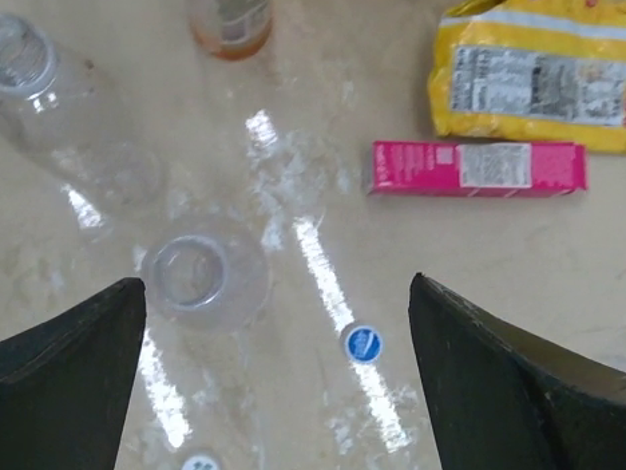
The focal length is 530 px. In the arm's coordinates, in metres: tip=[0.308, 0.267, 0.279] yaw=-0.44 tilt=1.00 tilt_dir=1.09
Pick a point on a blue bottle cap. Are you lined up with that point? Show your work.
Blue bottle cap: pixel (364, 342)
Where the gripper would land if it went straight down: (259, 288)
Offset right in the picture: about 0.080 m
Offset up in the picture: about -0.040 m
Picture right, in the arm's axes = (cos(yaw), sin(yaw)) = (cos(-0.44), sin(-0.44)) = (0.905, -0.426)
Picture up, in the arm's axes = (-sin(yaw), cos(yaw)) = (0.426, 0.905)
Move = offset right * picture right + offset up * picture up = 0.080 * (0.905, -0.426) + (-0.040) * (0.426, 0.905) = (0.055, -0.070) m
New position = tip + move = (0.308, 0.267) + (0.055, -0.070) = (0.363, 0.197) m
Length of the move = sqrt(0.055^2 + (-0.070)^2) = 0.089 m
Lined up (within 0.02 m)? 0.089 >= 0.02, so no
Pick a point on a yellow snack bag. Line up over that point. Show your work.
Yellow snack bag: pixel (574, 48)
Where the gripper would land if it went straight down: (259, 288)
Offset right in the picture: about 0.244 m
Offset up in the picture: about 0.186 m
Picture right, in the arm's axes = (cos(yaw), sin(yaw)) = (cos(-0.44), sin(-0.44)) = (0.905, -0.426)
Picture up, in the arm's axes = (-sin(yaw), cos(yaw)) = (0.426, 0.905)
Move = offset right * picture right + offset up * picture up = 0.244 * (0.905, -0.426) + 0.186 * (0.426, 0.905) = (0.300, 0.064) m
New position = tip + move = (0.308, 0.267) + (0.300, 0.064) = (0.608, 0.331) m
Length of the move = sqrt(0.300^2 + 0.064^2) = 0.307 m
Already lined up (within 0.02 m)? 0.307 >= 0.02, so no
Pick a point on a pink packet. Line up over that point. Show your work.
Pink packet: pixel (506, 169)
Where the gripper would land if it went straight down: (259, 288)
Offset right in the picture: about 0.185 m
Offset up in the picture: about 0.089 m
Picture right, in the arm's axes = (cos(yaw), sin(yaw)) = (cos(-0.44), sin(-0.44)) = (0.905, -0.426)
Picture up, in the arm's axes = (-sin(yaw), cos(yaw)) = (0.426, 0.905)
Move = offset right * picture right + offset up * picture up = 0.185 * (0.905, -0.426) + 0.089 * (0.426, 0.905) = (0.205, 0.002) m
New position = tip + move = (0.308, 0.267) + (0.205, 0.002) = (0.513, 0.269) m
Length of the move = sqrt(0.205^2 + 0.002^2) = 0.205 m
Already lined up (within 0.02 m)? 0.205 >= 0.02, so no
